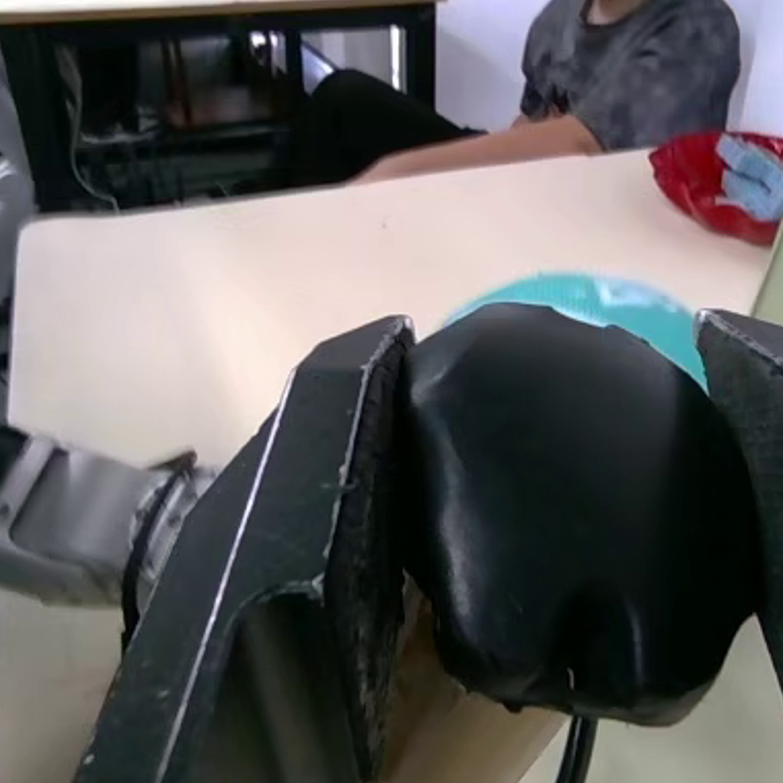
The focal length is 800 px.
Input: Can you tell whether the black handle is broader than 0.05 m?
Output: Nope.
